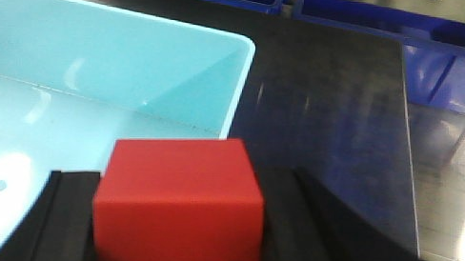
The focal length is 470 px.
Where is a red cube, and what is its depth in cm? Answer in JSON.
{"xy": [178, 226], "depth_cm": 9.1}
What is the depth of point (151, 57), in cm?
38.6
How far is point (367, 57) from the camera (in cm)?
52.4
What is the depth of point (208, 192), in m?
0.09
